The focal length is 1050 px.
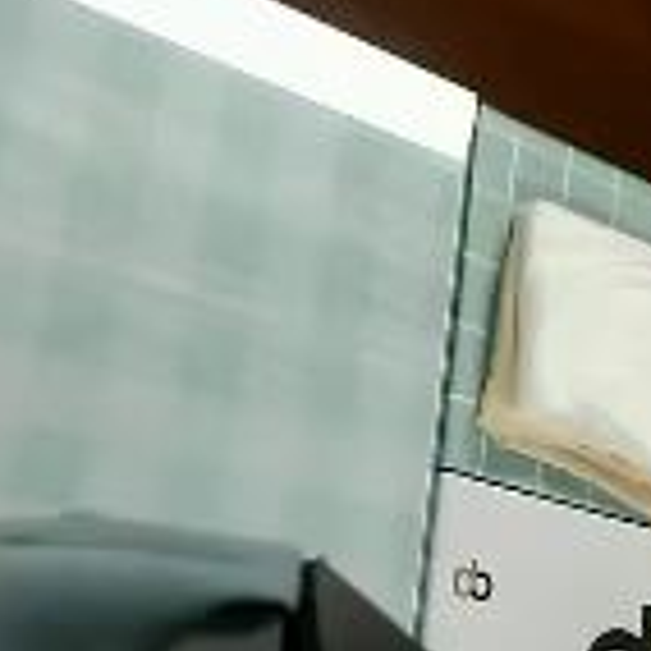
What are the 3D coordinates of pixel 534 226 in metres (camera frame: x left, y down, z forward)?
(-0.149, -0.070, 0.763)

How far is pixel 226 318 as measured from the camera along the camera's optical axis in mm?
642

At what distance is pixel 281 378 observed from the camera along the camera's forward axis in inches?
25.66

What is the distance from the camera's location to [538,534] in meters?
0.73

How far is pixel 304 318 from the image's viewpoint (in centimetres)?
67.1

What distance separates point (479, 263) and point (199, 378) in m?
0.24

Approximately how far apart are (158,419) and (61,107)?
0.632 feet

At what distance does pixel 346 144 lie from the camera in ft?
2.36

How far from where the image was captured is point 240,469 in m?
0.62

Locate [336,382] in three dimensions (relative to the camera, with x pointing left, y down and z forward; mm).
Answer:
(-7, 37, 673)

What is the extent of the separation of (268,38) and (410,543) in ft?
1.13

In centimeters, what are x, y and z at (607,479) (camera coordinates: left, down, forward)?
(-20.4, 11.1, 76.3)

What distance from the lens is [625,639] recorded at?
75.2 centimetres

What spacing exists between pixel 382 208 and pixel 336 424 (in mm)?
157

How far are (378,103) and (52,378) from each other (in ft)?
1.01

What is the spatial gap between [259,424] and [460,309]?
0.18 m

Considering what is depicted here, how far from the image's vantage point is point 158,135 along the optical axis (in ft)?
2.13

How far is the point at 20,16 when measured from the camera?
0.62 m
